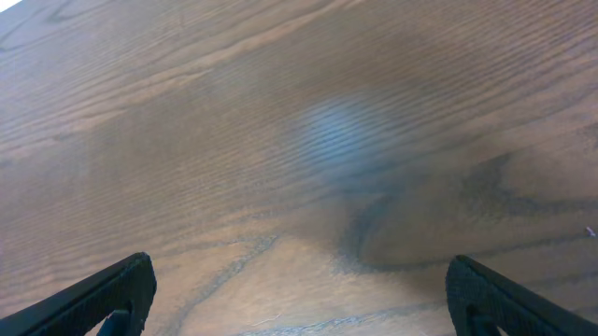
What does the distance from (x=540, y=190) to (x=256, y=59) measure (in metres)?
0.244

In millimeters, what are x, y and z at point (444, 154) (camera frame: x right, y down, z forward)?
(100, -8, 203)

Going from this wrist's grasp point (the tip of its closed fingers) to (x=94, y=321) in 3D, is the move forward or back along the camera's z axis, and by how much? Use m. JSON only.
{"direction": "back", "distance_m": 0.025}

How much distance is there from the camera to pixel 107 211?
0.901 feet

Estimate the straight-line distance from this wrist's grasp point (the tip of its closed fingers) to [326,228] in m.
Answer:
0.116

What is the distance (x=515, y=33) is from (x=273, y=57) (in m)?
0.193

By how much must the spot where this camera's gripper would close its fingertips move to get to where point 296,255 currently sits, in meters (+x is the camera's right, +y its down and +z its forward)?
(0.001, 0.026, 0.113)

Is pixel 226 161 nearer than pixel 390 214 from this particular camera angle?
No

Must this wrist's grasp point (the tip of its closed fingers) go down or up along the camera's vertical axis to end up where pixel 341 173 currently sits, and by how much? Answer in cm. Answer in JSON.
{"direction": "up", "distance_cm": 3.0}

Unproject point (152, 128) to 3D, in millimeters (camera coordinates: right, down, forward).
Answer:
(-141, -38, 297)

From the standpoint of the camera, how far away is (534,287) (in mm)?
162

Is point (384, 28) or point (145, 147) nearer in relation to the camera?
point (384, 28)

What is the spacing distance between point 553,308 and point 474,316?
23mm

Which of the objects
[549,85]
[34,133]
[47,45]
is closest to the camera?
[549,85]

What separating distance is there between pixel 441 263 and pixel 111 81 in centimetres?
37.7

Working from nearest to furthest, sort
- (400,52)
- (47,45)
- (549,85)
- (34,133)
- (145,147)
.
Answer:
(549,85) → (400,52) → (145,147) → (34,133) → (47,45)

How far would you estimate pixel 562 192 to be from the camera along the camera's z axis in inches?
6.87

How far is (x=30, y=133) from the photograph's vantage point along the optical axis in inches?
14.06

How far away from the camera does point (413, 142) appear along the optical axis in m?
0.212

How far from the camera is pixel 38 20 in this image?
1.513 ft

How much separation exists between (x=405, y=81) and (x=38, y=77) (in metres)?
0.462

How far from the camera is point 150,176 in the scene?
274 millimetres

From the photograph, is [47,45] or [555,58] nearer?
[555,58]

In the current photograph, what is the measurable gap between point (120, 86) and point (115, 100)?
0.061 ft

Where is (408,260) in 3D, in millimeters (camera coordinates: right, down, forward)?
(69, 58, 186)

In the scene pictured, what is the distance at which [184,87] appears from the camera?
12.03 inches

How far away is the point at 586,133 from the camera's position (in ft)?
0.597
